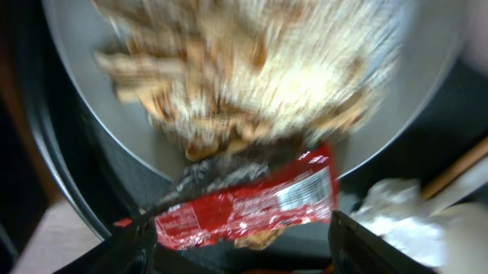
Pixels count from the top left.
To reach the red wrapper, the hand has to go right.
In the pointing direction, the distance still to close between the jaws and the red wrapper is 1.3 inches.
